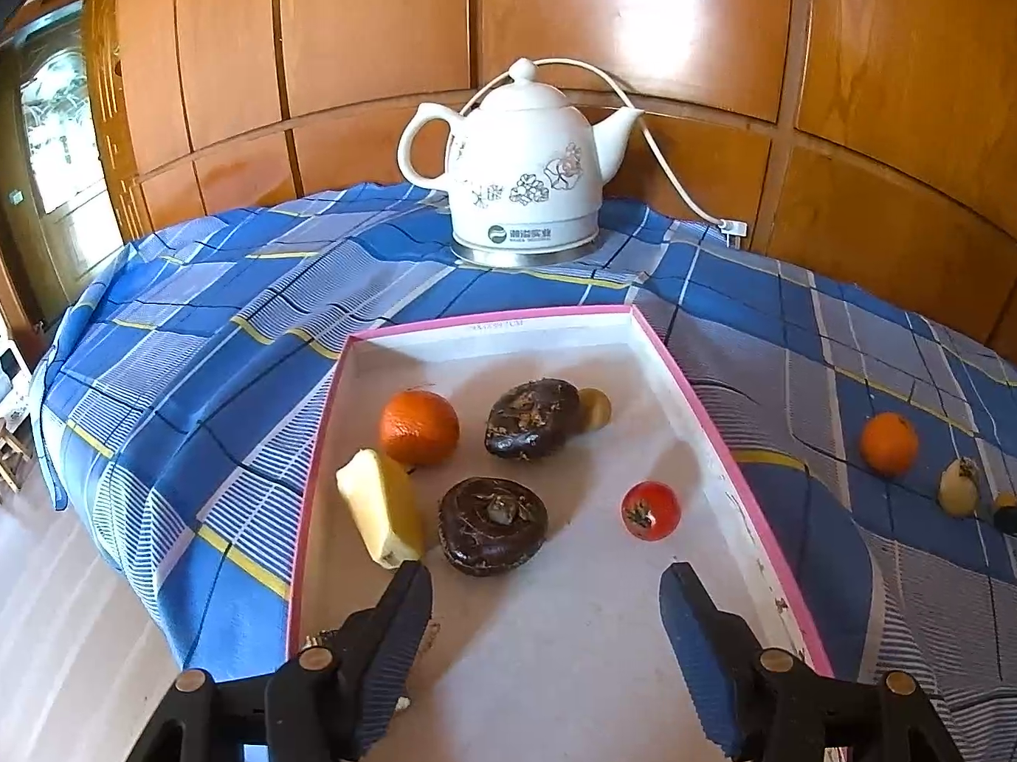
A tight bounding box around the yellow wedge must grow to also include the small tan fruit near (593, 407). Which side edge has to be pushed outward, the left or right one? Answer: right
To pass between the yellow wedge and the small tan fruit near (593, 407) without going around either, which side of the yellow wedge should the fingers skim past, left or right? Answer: right
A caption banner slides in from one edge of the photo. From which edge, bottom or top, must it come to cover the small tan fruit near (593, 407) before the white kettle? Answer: bottom
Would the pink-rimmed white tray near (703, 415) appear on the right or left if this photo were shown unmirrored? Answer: right
